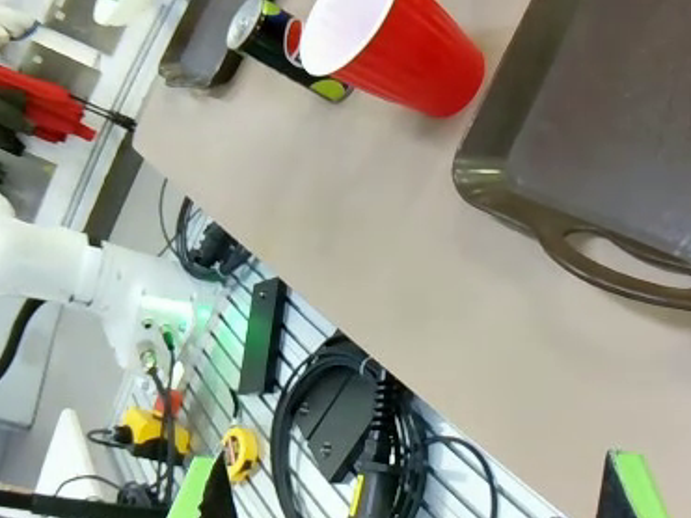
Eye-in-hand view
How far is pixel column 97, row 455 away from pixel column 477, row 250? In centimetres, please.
98.4
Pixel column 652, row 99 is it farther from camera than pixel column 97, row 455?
No.
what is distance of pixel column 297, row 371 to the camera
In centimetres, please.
75.3
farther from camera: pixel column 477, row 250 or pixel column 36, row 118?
pixel column 36, row 118
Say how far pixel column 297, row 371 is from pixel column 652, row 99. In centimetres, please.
51.4
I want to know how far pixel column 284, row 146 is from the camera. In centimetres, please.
66.8
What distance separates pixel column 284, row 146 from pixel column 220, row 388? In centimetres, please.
39.2
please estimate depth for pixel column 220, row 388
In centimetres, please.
90.8
